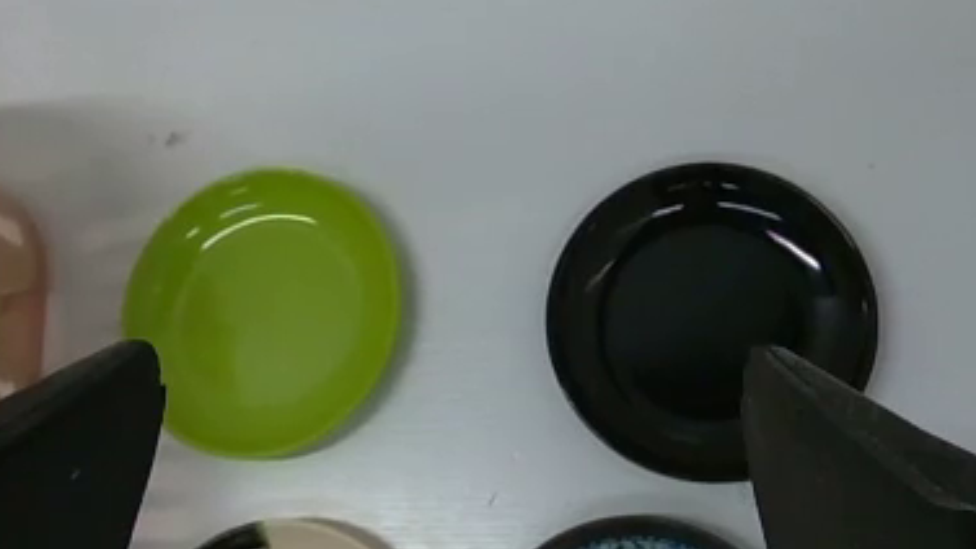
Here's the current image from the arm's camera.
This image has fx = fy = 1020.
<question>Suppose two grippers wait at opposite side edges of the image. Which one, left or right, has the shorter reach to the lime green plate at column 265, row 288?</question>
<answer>left</answer>
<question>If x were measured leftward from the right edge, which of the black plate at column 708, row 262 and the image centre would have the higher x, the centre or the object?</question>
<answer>the centre</answer>
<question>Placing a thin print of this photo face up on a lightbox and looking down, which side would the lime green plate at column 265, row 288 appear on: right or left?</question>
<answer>left</answer>
